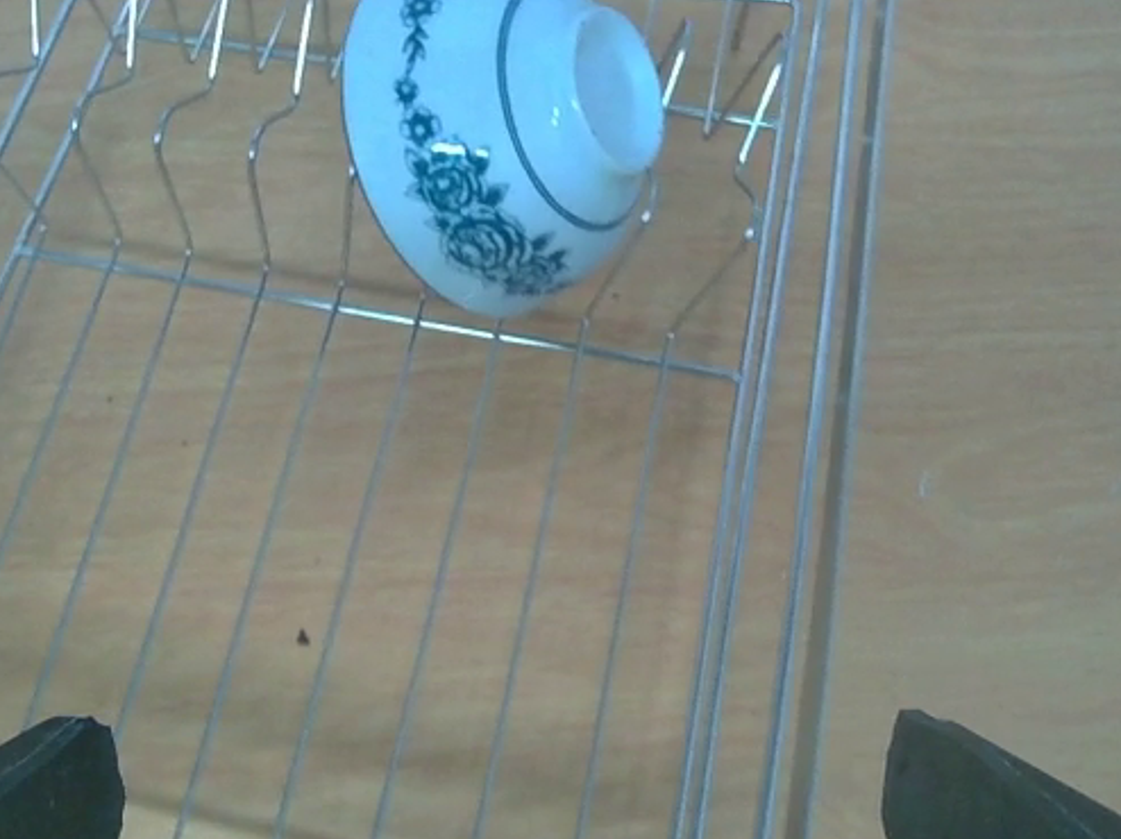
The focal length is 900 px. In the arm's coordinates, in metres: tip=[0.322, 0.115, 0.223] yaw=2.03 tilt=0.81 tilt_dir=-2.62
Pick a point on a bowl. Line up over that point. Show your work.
Bowl: pixel (500, 91)
Where the gripper would land: (546, 778)
Gap right in the image ~ -0.008 m
Gap up in the image ~ 0.178 m
Image right, in the arm's axes = (cos(yaw), sin(yaw)) = (cos(2.03), sin(2.03)) = (-0.443, 0.896)
Image up, in the arm's axes = (-sin(yaw), cos(yaw)) = (-0.896, -0.443)
Move = gap right * image right + gap up * image up = -0.008 * (-0.443, 0.896) + 0.178 * (-0.896, -0.443) = (-0.156, -0.086) m
Goal = tip + move = (0.322, 0.115) + (-0.156, -0.086) = (0.166, 0.029) m
Distance to move = sqrt((-0.156)**2 + (-0.086)**2) = 0.178 m
Lined up before the move (within 0.02 m)? 0.178 >= 0.02, so no
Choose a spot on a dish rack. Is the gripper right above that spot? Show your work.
Dish rack: pixel (436, 602)
Where the gripper would land: (546, 778)
Gap right in the image ~ -0.038 m
Gap up in the image ~ 0.058 m
Image right, in the arm's axes = (cos(yaw), sin(yaw)) = (cos(2.03), sin(2.03)) = (-0.443, 0.896)
Image up, in the arm's axes = (-sin(yaw), cos(yaw)) = (-0.896, -0.443)
Move = gap right * image right + gap up * image up = -0.038 * (-0.443, 0.896) + 0.058 * (-0.896, -0.443) = (-0.035, -0.060) m
Goal = tip + move = (0.322, 0.115) + (-0.035, -0.060) = (0.287, 0.055) m
Distance to move = sqrt((-0.035)**2 + (-0.060)**2) = 0.069 m
Lined up (within 0.02 m)? 0.069 >= 0.02, so no
